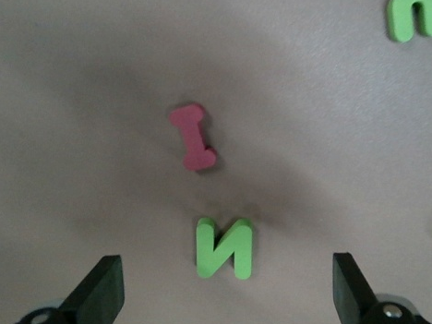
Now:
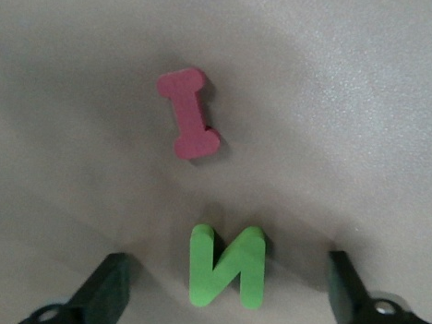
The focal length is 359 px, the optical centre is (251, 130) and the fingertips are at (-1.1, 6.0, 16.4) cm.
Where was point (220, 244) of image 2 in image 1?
[218, 231]
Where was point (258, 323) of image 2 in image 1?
[249, 290]
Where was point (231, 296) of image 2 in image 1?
[227, 270]
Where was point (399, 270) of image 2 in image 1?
[355, 250]
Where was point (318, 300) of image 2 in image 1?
[294, 273]
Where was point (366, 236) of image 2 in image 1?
[329, 225]
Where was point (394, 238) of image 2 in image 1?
[351, 226]
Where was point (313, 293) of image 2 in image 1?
[290, 267]
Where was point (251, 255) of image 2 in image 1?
[242, 240]
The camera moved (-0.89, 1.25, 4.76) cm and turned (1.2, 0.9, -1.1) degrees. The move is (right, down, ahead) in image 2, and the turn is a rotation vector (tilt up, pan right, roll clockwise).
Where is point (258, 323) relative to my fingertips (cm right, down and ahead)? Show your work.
In image 1: (249, 290)
Lens distortion: small
With the camera's turn undone = (249, 290) rotated by (-1.2, -0.9, 1.1) degrees = (240, 299)
Shift in y = 299 - 323 = -24 px
Pixels from centre = 299 - 130 = 169 px
Depth = (focal length * move down - pixels from centre * move ahead) / shift = (359 * 1.25 - 169 * 4.76) / (-24) = (448.75 - 804.44) / (-24) = -355.69 / (-24) = 14.8 cm
Right of the camera = (x - centre x) * depth / focal length = (258 - 251) * 14.8 / 359 = 0.3 cm
Down from the camera = (y - centre y) * depth / focal length = (323 - 130) * 14.8 / 359 = 8.0 cm
Offset = (right, down, depth) - fingertips = (0.3, 8.0, 14.8) - (-1.1, 6.0, 16.4) = (1.4, 2.0, -1.6) cm
Between the fingers? no
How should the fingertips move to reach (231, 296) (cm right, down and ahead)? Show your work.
In image 1: (227, 270)
Lens distortion: small
With the camera's turn undone = (227, 270) rotated by (-1.2, -0.9, 1.1) degrees = (218, 278)
Shift in y = 278 - 296 = -18 px
Pixels from centre = 278 - 130 = 148 px
Depth = (focal length * move down - pixels from centre * move ahead) / shift = (359 * 1.25 - 148 * 4.76) / (-18) = (448.75 - 704.48) / (-18) = -255.73 / (-18) = 14.2 cm
Right of the camera = (x - centre x) * depth / focal length = (231 - 251) * 14.2 / 359 = -0.8 cm
Down from the camera = (y - centre y) * depth / focal length = (296 - 130) * 14.2 / 359 = 6.6 cm
Offset = (right, down, depth) - fingertips = (-0.8, 6.6, 14.2) - (-1.1, 6.0, 16.4) = (0.3, 0.6, -2.2) cm
Between the fingers? yes
